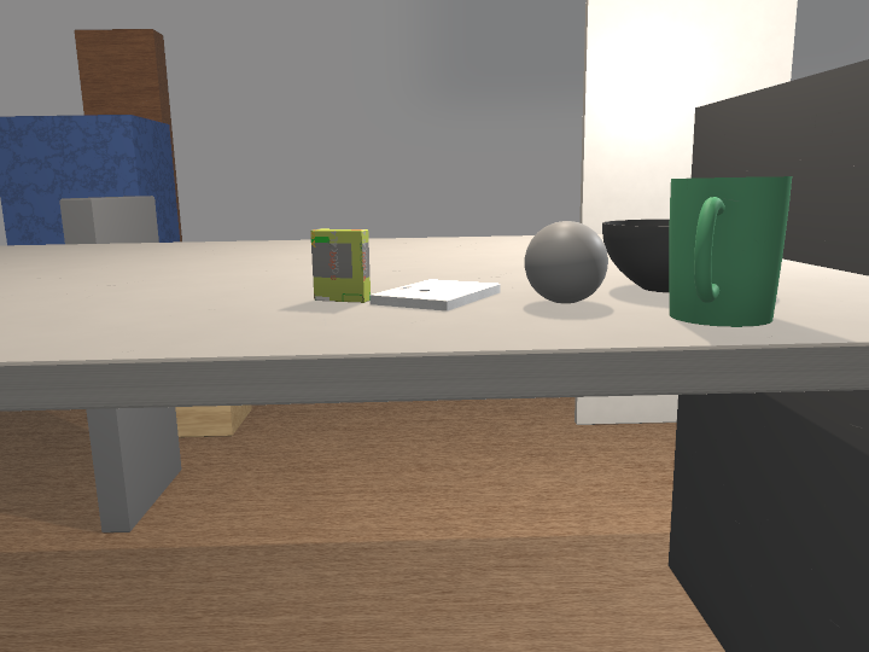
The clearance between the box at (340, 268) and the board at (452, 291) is 0.9 centimetres.
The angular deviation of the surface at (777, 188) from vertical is 1 deg.
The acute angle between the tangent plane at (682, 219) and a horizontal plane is 88 deg.
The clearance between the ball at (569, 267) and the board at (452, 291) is 4.2 centimetres.
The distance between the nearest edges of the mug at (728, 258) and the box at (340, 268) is 24.1 centimetres.
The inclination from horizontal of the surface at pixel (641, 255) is 67 deg.
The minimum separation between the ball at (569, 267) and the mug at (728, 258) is 5.1 centimetres.
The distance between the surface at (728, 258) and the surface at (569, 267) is 11.6 centimetres.
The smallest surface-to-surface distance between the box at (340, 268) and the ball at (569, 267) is 13.2 centimetres.
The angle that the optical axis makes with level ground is 12 deg.
